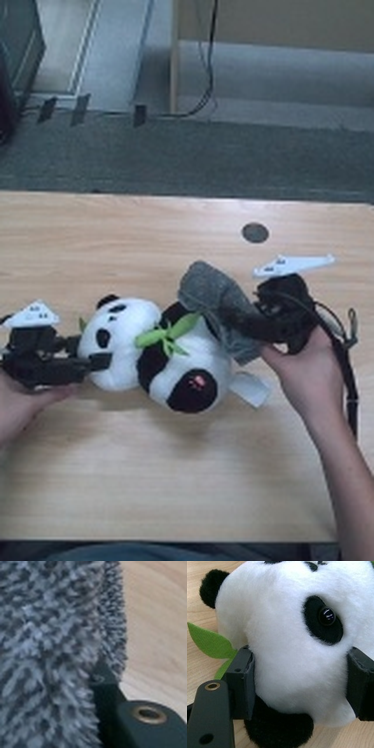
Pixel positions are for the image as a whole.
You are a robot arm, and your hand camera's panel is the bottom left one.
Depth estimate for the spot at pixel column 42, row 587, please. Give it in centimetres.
Estimated at 7.7 cm.
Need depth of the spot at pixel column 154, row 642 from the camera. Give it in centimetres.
About 24.8 cm.
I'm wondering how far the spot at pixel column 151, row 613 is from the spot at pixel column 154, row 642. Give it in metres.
Around 0.020 m, point to point.
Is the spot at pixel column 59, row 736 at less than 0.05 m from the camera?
No.
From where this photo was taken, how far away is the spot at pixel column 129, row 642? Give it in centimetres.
About 24.7 cm from the camera.
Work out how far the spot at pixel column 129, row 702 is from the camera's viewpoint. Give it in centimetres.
Approximately 8.4 cm.
